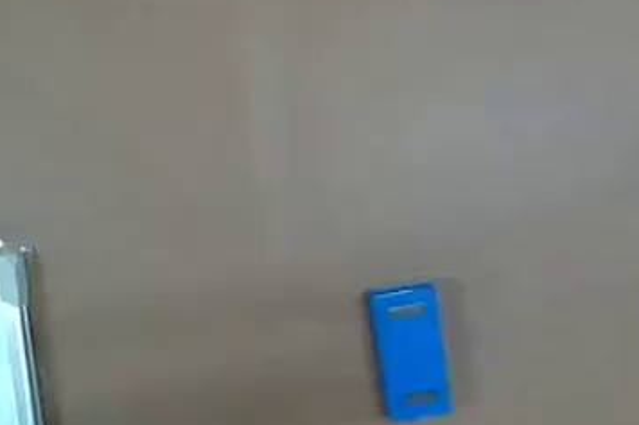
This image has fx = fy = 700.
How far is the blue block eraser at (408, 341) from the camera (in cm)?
56.0
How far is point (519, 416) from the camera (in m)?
0.591
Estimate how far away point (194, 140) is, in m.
0.583
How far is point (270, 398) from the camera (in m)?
0.592
